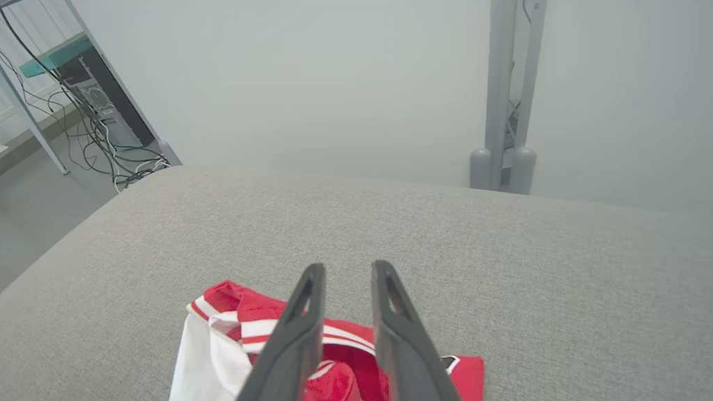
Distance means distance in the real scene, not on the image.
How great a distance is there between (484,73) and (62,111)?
78.34 inches

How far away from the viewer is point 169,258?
40.4 centimetres

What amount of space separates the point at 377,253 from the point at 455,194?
5.02 inches

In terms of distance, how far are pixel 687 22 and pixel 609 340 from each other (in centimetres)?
46.2

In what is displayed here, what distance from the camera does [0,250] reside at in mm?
1075

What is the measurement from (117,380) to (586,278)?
0.426 metres

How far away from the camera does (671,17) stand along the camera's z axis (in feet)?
1.511

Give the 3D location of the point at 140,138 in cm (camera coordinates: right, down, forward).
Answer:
(-87.2, -25.1, 137.2)

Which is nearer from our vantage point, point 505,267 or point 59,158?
point 505,267

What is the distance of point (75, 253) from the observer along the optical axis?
47.5 cm

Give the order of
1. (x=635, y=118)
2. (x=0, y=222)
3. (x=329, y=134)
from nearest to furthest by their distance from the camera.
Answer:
(x=635, y=118), (x=329, y=134), (x=0, y=222)

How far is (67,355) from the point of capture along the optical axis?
32.5 centimetres

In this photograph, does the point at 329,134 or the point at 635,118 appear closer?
the point at 635,118

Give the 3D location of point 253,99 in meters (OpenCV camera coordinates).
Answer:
(-0.237, -0.230, 0.805)

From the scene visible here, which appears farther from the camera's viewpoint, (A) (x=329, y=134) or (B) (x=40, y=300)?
(A) (x=329, y=134)

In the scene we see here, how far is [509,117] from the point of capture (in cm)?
63.1

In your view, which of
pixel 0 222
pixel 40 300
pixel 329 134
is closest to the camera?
pixel 40 300

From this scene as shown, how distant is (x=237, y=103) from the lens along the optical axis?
83.1cm

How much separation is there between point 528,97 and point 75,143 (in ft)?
6.360

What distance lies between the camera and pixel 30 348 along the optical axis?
0.347m

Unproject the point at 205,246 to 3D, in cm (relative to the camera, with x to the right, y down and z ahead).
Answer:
(-18.6, 5.7, 40.6)

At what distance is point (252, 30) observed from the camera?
0.692m

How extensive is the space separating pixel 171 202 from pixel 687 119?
30.91 inches
